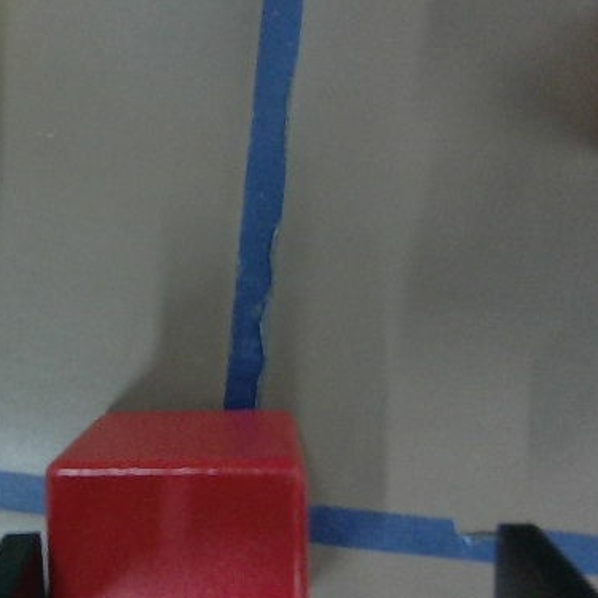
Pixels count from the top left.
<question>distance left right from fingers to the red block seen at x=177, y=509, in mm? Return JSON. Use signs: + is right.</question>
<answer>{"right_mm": -18}</answer>
